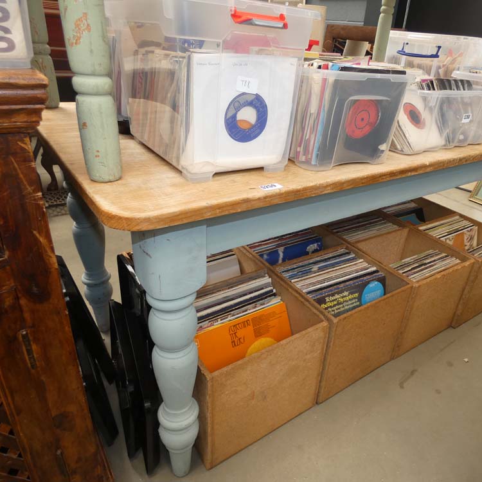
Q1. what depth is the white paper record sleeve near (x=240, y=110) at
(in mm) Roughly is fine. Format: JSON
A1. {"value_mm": 774}

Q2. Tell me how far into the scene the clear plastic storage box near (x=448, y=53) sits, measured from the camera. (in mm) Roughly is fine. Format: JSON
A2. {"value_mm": 1611}

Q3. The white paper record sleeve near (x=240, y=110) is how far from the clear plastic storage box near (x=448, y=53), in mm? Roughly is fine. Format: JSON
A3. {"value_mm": 1127}

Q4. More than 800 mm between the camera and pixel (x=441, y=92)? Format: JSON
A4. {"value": true}

